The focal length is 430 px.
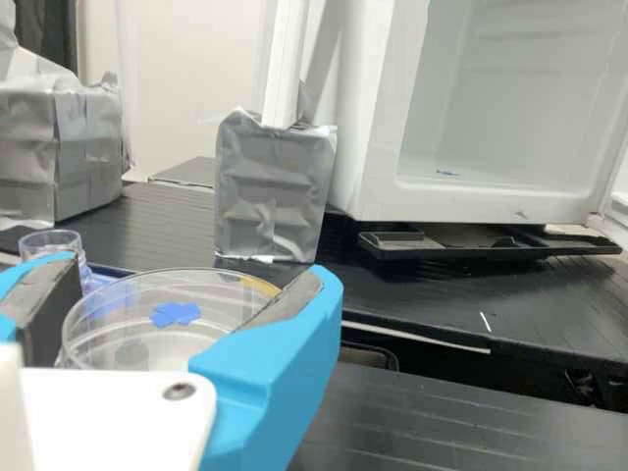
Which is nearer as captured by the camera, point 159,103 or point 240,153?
point 240,153

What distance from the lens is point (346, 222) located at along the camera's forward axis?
44.2cm

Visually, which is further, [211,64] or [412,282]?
[211,64]

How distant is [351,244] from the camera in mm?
436

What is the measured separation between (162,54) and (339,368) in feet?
3.751

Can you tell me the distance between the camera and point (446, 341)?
29.8cm

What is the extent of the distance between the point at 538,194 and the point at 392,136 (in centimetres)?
20.3

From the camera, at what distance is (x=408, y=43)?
0.337 metres

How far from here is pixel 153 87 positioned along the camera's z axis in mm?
1172

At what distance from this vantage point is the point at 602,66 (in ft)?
1.572

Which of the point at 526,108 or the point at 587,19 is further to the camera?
the point at 526,108

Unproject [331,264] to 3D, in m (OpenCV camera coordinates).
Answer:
(0.013, 0.027, 0.382)

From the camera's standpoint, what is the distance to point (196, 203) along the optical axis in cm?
50.5

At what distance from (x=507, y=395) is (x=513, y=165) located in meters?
0.423

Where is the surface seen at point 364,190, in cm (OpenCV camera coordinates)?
(4.1, -3.8, 36.8)

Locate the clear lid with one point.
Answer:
[211,295]

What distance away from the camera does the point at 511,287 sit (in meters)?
0.380

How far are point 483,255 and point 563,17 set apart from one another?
343mm
